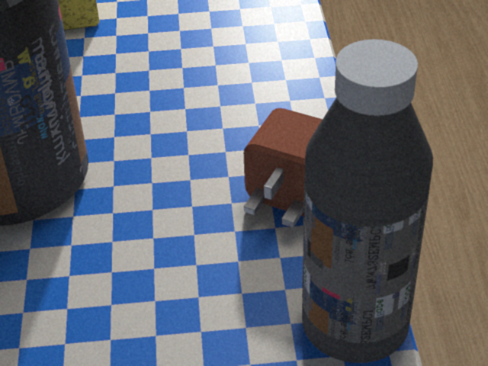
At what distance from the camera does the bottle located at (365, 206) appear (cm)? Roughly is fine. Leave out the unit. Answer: 36
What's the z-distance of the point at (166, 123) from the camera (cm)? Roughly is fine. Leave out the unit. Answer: 56
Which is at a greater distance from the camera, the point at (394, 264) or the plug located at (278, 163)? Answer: plug located at (278, 163)
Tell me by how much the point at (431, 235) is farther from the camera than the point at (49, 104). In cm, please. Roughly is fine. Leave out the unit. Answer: 124
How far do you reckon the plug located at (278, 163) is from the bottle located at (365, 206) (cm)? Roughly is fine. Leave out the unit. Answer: 12
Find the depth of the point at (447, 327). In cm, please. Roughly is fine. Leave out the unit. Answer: 154
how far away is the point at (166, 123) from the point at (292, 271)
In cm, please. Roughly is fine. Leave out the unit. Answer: 14
